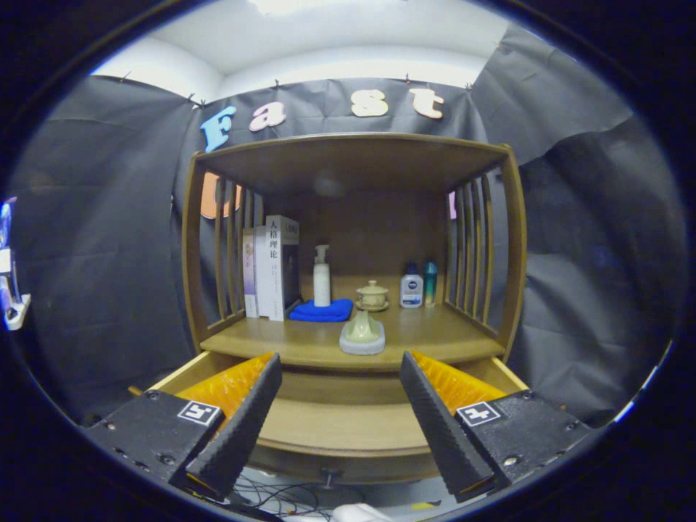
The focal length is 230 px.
1. Assess if the lidded cup at pixel [373, 296] is at a larger distance from the camera than pixel [346, 409].
Yes.
2. Distance of the countertop stand books at pixel [271, 264] from camera < 35 cm?
No.
3. What's the distance to the blue cloth at pixel [322, 310] from the camera position (centimetres)? A rough figure will do. Tell me briefly.
Roughly 55 cm.
4. Judging from the image, how far is the top shelf at pixel [347, 155] from the blue cloth at pixel [322, 310] (centimetres)? A rough figure will do. Tell me briefly.
Just about 40 cm.
